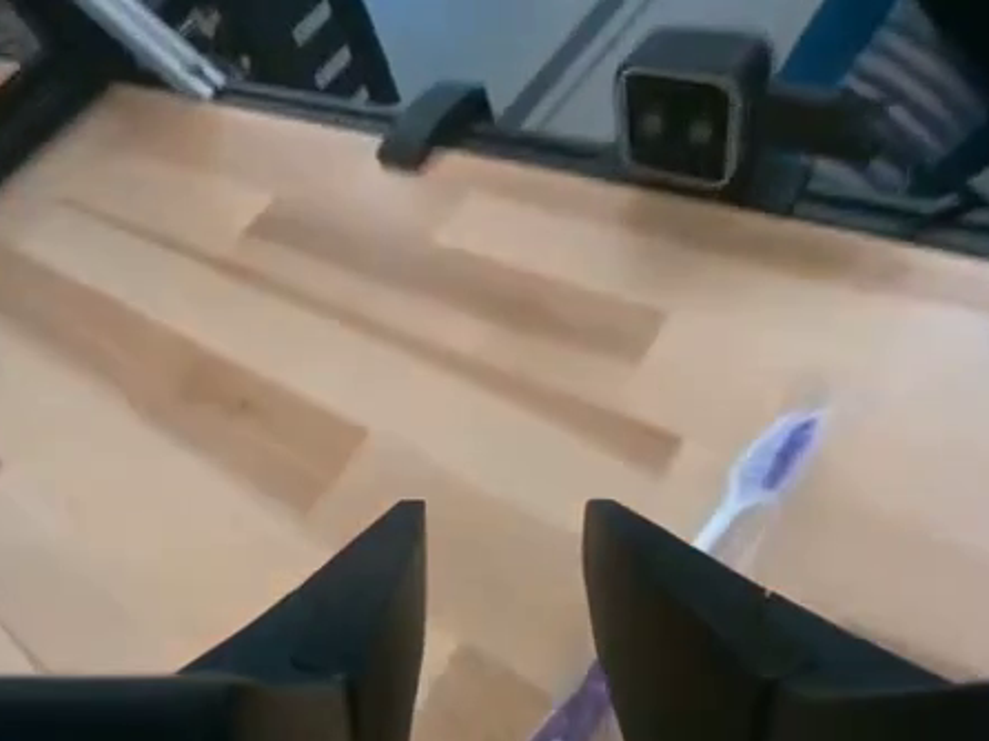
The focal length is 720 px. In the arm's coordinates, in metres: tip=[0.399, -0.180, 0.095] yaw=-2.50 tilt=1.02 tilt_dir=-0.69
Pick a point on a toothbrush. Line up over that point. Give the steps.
Toothbrush: pixel (768, 464)
Where the gripper would land: (631, 699)
Offset right in the image ≈ 0.048 m
Offset up in the image ≈ 0.055 m
Image right, in the arm's axes = (cos(yaw), sin(yaw)) = (cos(-2.50), sin(-2.50)) = (-0.801, -0.598)
Image up, in the arm's axes = (-sin(yaw), cos(yaw)) = (0.598, -0.801)
Move = offset right × image right + offset up × image up = 0.048 × (-0.801, -0.598) + 0.055 × (0.598, -0.801) = (-0.006, -0.073) m
Goal = tip + move = (0.399, -0.180) + (-0.006, -0.073) = (0.393, -0.253) m
Length of the move = √((-0.006)² + (-0.073)²) = 0.073 m
Lined up to begin with (within 0.02 m)? 0.073 ≥ 0.02, so no
